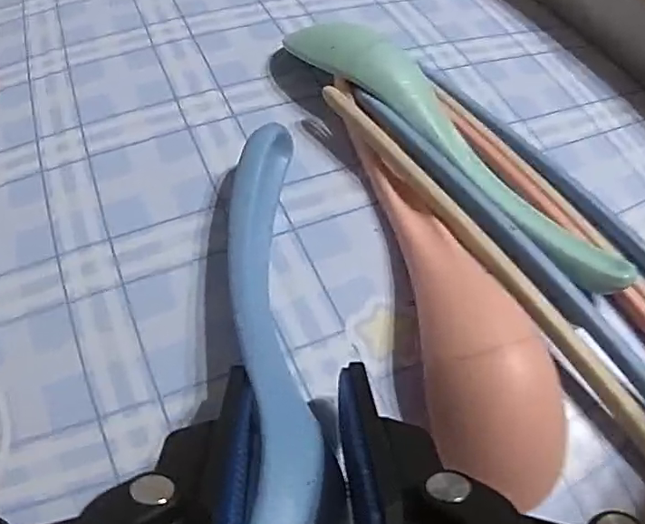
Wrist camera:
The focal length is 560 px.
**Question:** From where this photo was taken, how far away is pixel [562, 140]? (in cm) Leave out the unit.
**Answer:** 20.0

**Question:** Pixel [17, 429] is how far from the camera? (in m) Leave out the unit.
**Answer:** 0.122

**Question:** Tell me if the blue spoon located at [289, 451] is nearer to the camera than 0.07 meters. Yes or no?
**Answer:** no

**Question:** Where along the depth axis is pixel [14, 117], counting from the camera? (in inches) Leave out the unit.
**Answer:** 6.9

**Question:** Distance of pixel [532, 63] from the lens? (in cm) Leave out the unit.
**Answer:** 22.6

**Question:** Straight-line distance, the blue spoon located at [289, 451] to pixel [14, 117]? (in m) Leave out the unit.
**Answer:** 0.158

